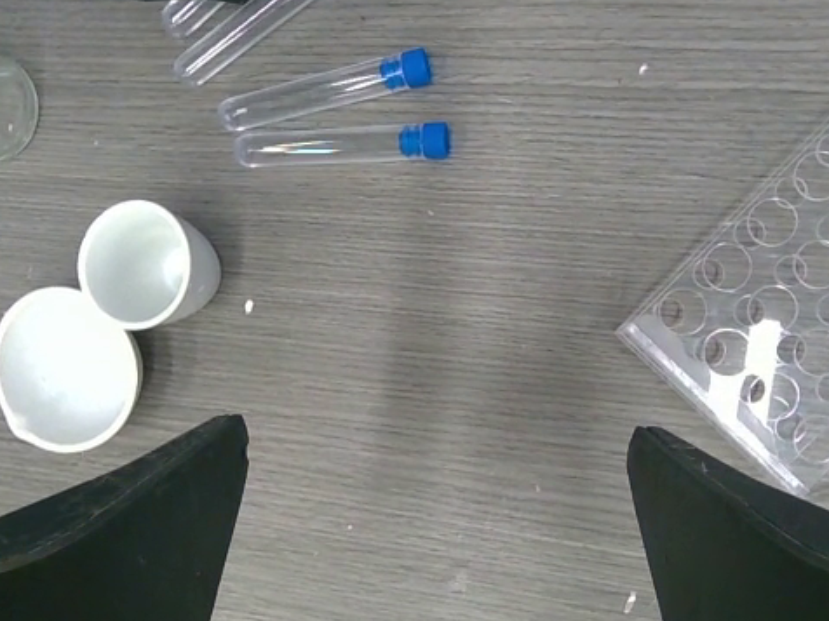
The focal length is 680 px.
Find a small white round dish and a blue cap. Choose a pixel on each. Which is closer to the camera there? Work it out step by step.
Small white round dish: pixel (67, 367), depth: about 27.2 cm
Blue cap: pixel (427, 141), depth: about 24.6 cm
Compare the depths: 24.6 < 27.2
Closer to the camera: blue cap
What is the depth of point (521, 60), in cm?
24.9
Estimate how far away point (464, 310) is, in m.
0.258
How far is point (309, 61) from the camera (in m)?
0.263
